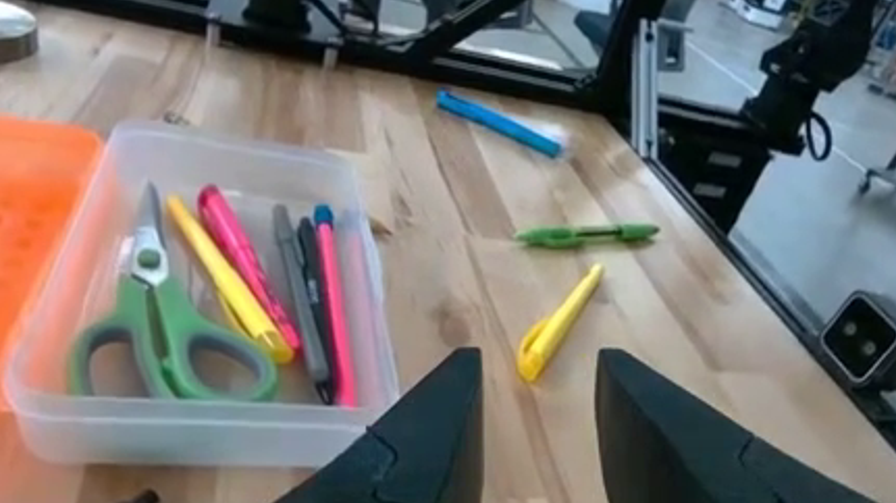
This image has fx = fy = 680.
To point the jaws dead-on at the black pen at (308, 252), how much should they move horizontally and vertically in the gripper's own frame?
left 10.7 cm, down 6.1 cm

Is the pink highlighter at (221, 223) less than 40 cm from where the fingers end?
yes

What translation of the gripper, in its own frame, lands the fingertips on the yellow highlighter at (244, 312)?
left 12.1 cm, down 6.8 cm, forward 18.3 cm

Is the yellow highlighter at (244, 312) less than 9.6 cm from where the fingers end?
no

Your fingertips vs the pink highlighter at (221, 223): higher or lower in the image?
lower

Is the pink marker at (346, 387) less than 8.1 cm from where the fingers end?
no

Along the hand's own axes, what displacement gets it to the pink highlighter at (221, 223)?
left 15.1 cm, down 4.3 cm, forward 24.4 cm

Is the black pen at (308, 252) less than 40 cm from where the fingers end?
yes

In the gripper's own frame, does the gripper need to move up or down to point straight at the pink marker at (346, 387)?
down

